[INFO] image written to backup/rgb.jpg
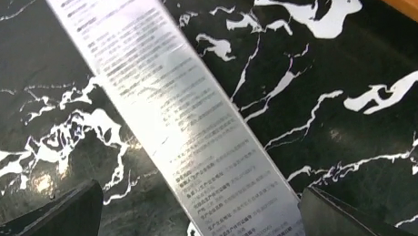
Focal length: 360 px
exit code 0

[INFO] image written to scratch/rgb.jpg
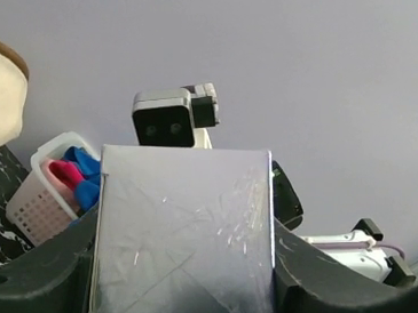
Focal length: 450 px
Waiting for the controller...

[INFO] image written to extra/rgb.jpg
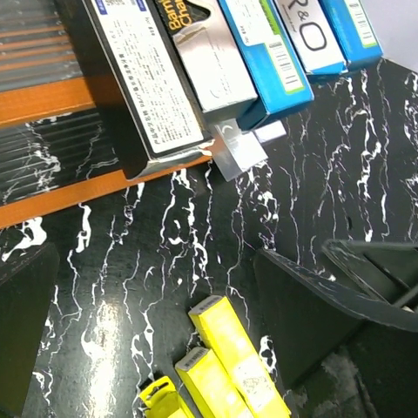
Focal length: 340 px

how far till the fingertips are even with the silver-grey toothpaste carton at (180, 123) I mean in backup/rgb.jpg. Roughly 28 millimetres.
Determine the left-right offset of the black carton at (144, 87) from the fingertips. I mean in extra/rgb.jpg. 10 millimetres to the left.
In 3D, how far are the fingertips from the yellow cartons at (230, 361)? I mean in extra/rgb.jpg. Roughly 278 millimetres.
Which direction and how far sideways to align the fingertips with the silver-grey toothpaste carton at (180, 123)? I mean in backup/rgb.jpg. 7 millimetres to the left.
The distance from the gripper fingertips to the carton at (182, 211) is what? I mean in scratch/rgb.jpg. Roughly 42 millimetres.
